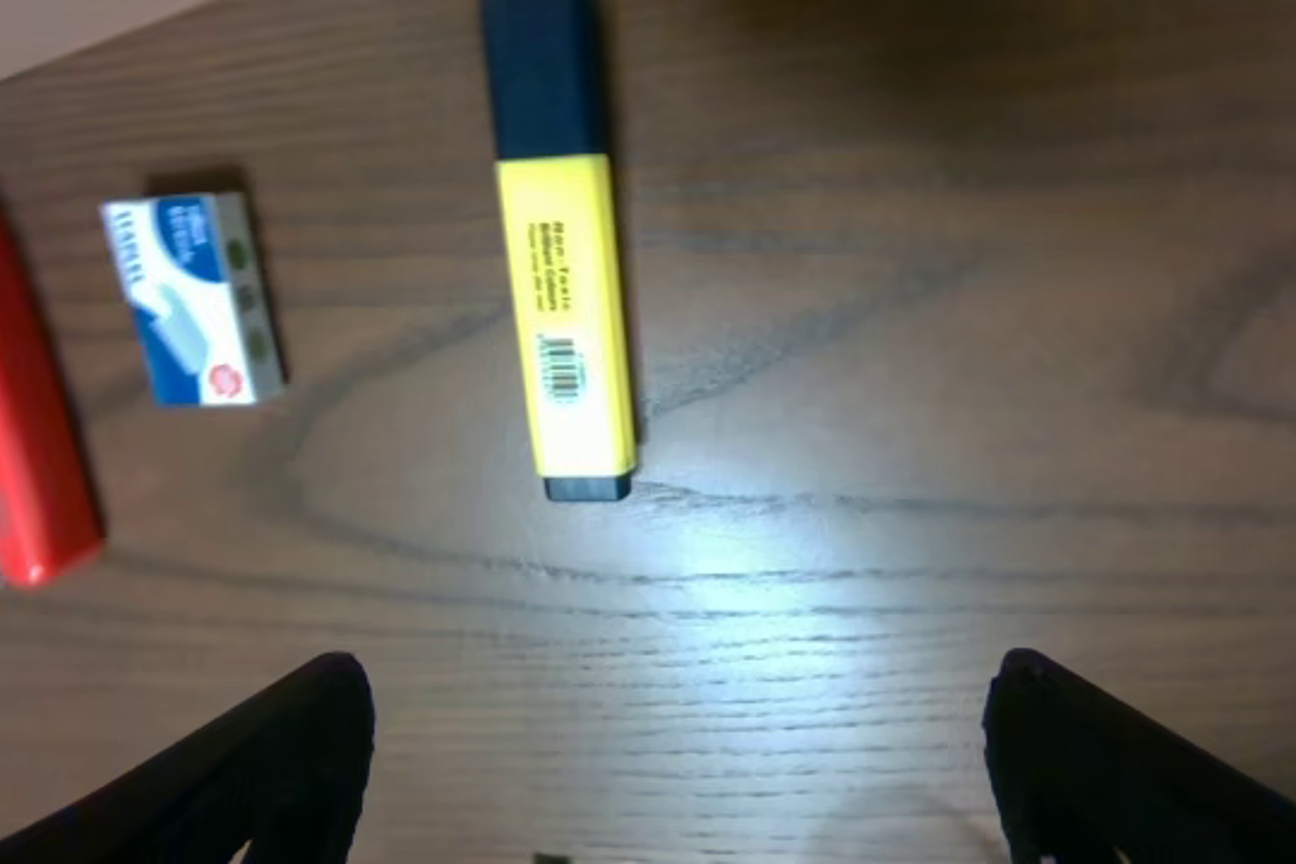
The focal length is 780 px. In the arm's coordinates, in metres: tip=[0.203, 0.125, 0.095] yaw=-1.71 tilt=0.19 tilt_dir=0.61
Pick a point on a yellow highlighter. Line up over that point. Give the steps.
Yellow highlighter: pixel (570, 267)
Spot straight below the gripper: (731, 446)
Offset right in the picture ≈ -0.036 m
Offset up in the picture ≈ 0.046 m
Picture right, in the arm's axes = (cos(yaw), sin(yaw)) = (cos(-1.71), sin(-1.71)) = (-0.139, -0.990)
Picture up, in the arm's axes = (-sin(yaw), cos(yaw)) = (0.990, -0.139)
Move = offset right × picture right + offset up × picture up = -0.036 × (-0.139, -0.990) + 0.046 × (0.990, -0.139) = (0.051, 0.029) m
Goal = tip + move = (0.203, 0.125) + (0.051, 0.029) = (0.254, 0.154) m
Distance to move = √(0.051² + 0.029²) = 0.059 m
Lined up already (within 0.02 m)? 0.059 ≥ 0.02, so no
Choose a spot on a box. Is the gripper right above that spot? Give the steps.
Box: pixel (181, 238)
Spot straight below the gripper: (731, 446)
Offset right in the picture ≈ -0.130 m
Offset up in the picture ≈ 0.051 m
Picture right, in the arm's axes = (cos(yaw), sin(yaw)) = (cos(-1.71), sin(-1.71)) = (-0.139, -0.990)
Picture up, in the arm's axes = (-sin(yaw), cos(yaw)) = (0.990, -0.139)
Move = offset right × picture right + offset up × picture up = -0.130 × (-0.139, -0.990) + 0.051 × (0.990, -0.139) = (0.069, 0.122) m
Goal = tip + move = (0.203, 0.125) + (0.069, 0.122) = (0.272, 0.247) m
Distance to move = √(0.069² + 0.122²) = 0.140 m
Lined up (within 0.02 m)? 0.140 ≥ 0.02, so no
